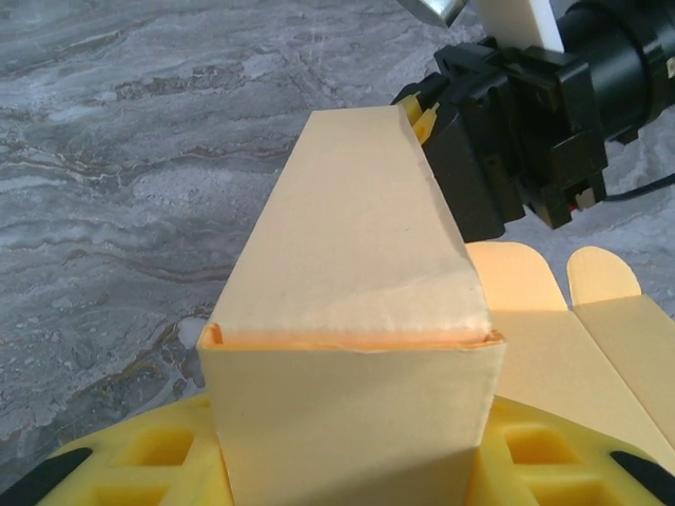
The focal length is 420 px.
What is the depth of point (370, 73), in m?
0.440
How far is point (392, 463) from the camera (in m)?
0.061
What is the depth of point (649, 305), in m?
0.213
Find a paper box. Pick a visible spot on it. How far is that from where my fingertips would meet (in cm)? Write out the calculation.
Where the fingertips would meet: at (348, 409), depth: about 9.3 cm
Paper box: at (352, 350), depth: about 5.3 cm
Ahead = object depth - fingertip depth = 5.3 - 9.3 = -4.0 cm
Right of the fingertips: about 0.0 cm
Down from the fingertips: about -2.3 cm
Distance = sqrt(ahead^2 + right^2 + down^2) = sqrt((-4.0)^2 + 0.0^2 + (-2.3)^2) = 4.6 cm
